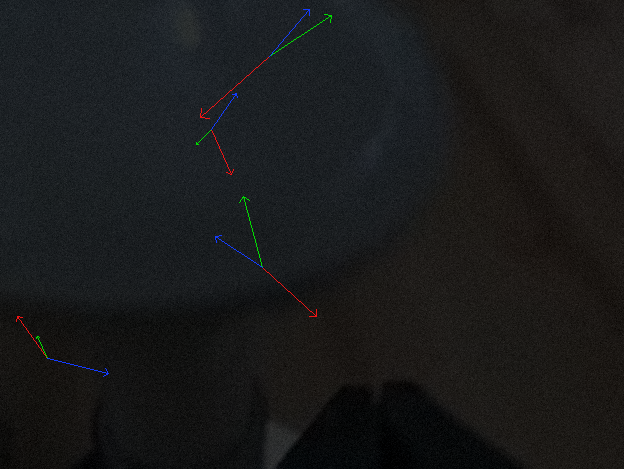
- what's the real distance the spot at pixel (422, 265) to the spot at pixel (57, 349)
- ~6.0 inches
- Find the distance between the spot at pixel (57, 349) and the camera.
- ~11.7 inches
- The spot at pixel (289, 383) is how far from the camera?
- ~11.3 inches
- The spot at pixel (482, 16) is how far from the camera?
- ~21.0 inches
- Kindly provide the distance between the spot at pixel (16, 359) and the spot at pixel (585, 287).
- ~9.1 inches
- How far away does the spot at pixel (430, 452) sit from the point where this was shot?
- ~3.1 inches
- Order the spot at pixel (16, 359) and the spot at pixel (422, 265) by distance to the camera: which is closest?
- The spot at pixel (16, 359)
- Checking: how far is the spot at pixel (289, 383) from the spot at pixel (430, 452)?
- ~8.4 inches
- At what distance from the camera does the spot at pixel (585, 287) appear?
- ~13.1 inches
